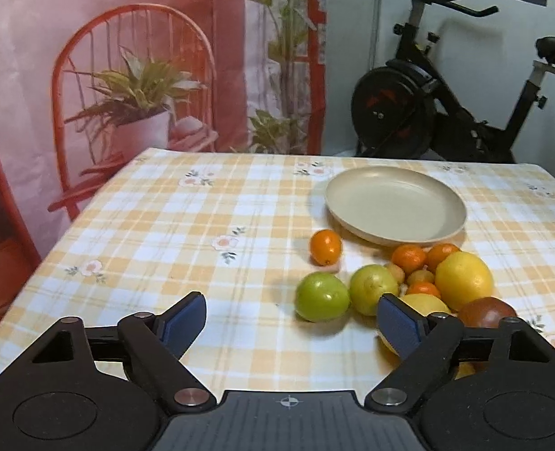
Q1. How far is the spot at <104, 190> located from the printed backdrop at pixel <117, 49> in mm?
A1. 284 millimeters

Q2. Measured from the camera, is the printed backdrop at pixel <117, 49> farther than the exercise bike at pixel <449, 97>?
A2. no

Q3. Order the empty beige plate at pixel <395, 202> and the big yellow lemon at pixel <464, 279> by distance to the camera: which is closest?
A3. the big yellow lemon

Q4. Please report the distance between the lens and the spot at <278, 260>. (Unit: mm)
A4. 375 millimeters

